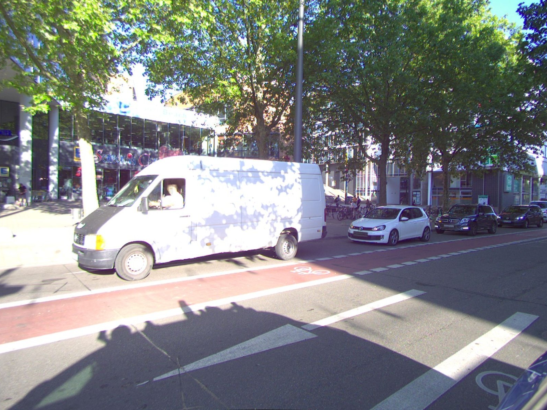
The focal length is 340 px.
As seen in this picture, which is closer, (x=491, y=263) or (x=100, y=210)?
(x=100, y=210)

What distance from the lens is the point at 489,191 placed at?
177 ft

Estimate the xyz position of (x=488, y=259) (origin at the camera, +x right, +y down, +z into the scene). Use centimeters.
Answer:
(577, 141, 931)

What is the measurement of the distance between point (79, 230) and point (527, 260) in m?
11.0

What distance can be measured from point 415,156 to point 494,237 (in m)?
25.4

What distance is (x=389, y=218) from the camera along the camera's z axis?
42.1 feet

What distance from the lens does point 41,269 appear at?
7.08 metres

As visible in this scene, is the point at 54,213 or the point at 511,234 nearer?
the point at 511,234

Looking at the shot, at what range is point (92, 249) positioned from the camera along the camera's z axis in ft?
19.7

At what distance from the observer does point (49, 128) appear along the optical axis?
3329cm

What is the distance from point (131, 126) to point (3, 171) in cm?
1417

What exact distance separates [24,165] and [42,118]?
45.9ft

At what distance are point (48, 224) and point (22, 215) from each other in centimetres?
606

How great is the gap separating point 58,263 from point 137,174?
2.71 m

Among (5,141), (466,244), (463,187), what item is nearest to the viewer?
(466,244)

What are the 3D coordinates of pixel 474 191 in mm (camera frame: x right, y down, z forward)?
(32358, -2138, 55511)

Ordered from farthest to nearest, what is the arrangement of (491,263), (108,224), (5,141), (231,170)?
1. (5,141)
2. (491,263)
3. (231,170)
4. (108,224)

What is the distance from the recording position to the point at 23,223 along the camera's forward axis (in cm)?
1588

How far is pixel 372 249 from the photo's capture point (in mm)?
10793

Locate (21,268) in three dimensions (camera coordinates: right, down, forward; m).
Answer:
(-5.32, 1.29, 7.02)

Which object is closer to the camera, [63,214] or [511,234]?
[511,234]

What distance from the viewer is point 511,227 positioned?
22898 millimetres

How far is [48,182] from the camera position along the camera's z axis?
110 ft
